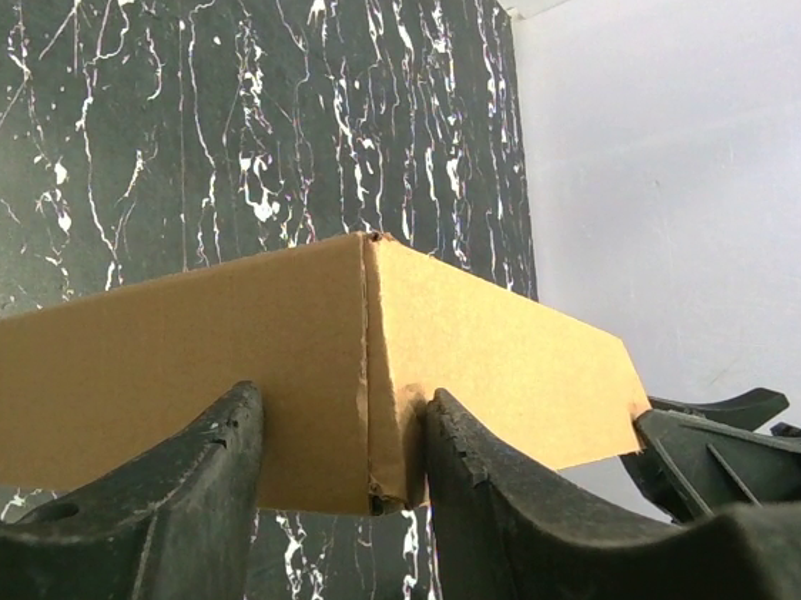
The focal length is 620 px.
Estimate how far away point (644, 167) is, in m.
0.786
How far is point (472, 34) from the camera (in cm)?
72.3
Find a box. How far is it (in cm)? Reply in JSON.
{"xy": [341, 319], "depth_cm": 13.7}
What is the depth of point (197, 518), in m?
0.089
